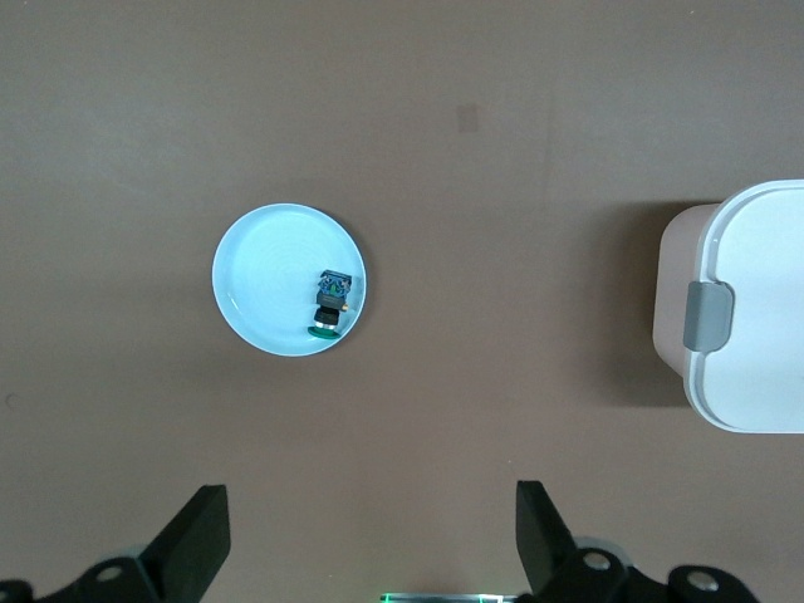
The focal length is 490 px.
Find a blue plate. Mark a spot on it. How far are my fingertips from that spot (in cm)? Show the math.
Where the fingertips would meet: pixel (375, 490), depth ≈ 16.4 cm
Blue plate: pixel (274, 251), depth ≈ 58.5 cm
Ahead = object depth − fingertip depth = 58.5 − 16.4 = 42.1 cm
Right of the fingertips ≈ -14.8 cm
Down from the fingertips ≈ -12.8 cm
Distance = √(ahead² + right² + down²) = √(42.1² + (-14.8)² + (-12.8)²) = 46.4 cm
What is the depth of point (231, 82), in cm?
55.0
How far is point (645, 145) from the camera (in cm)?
55.1
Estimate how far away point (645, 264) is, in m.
0.58
